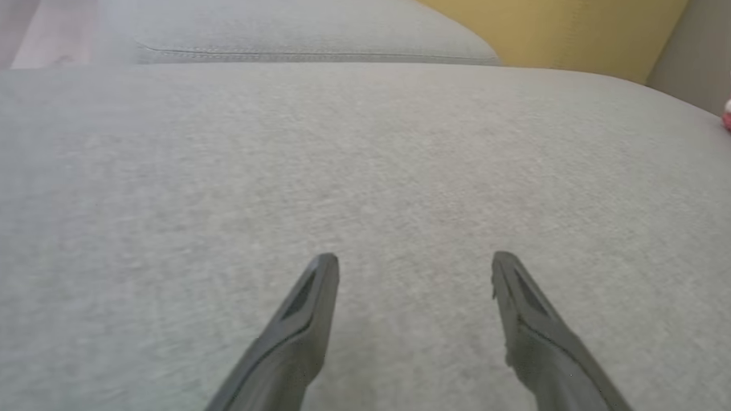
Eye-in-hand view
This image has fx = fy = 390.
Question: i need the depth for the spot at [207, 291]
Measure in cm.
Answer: about 11.3 centimeters

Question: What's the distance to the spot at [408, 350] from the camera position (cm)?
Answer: about 10.5 centimeters

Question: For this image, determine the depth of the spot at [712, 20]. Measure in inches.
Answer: about 25.9 inches

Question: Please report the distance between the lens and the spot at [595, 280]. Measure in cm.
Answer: about 13.7 centimeters

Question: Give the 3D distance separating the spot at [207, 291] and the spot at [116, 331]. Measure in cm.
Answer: about 2.3 centimeters

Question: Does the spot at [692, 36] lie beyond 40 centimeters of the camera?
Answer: yes

